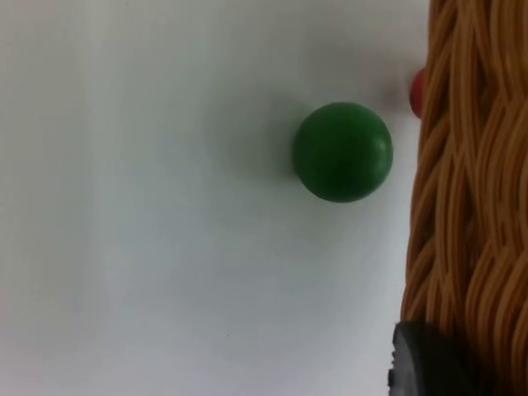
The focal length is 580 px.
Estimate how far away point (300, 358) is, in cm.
30.7
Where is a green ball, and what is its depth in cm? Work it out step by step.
Pixel: (343, 144)
Opposite edges: (298, 174), (387, 130)
Apparent size = sqrt((387 - 298)**2 + (174 - 130)**2) = 99 px
Real size ~ 4.4 cm
Depth = focal length * real size / apparent size = 580 * 4.4 / 99 = 25.8 cm
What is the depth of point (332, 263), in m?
0.305
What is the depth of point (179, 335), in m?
0.267
